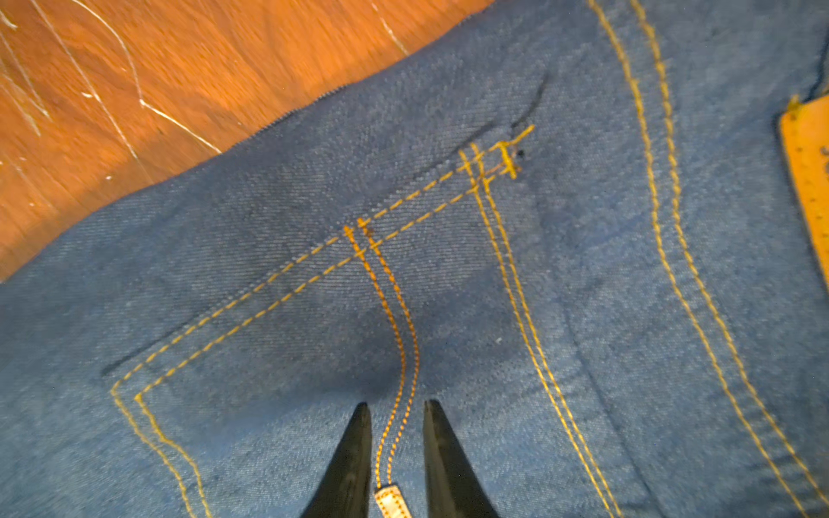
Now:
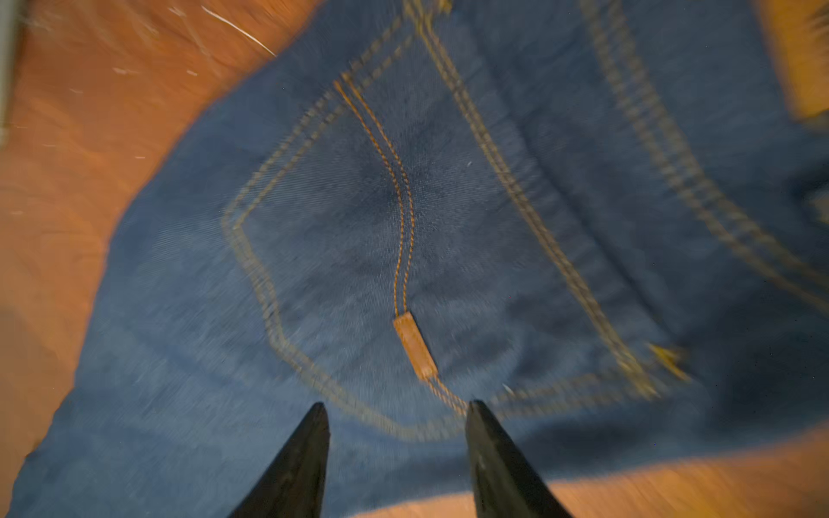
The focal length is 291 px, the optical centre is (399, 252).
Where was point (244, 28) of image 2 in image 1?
[207, 135]
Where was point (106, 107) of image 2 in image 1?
out of view
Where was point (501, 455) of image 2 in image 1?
on the gripper
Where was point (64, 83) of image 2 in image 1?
out of view
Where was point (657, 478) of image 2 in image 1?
out of view
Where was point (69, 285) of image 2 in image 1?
out of view
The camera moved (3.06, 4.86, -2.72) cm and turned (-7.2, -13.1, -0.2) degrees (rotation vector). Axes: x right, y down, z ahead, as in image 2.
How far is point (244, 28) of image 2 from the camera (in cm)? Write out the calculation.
Match in image 1: (207, 135)
Lens distortion: small, but non-square pixels can throw off triangulation
Depth ≈ 14.6 cm
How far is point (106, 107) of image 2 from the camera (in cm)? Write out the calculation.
Match in image 1: out of view, so can't triangulate
Depth ≈ 18.3 cm
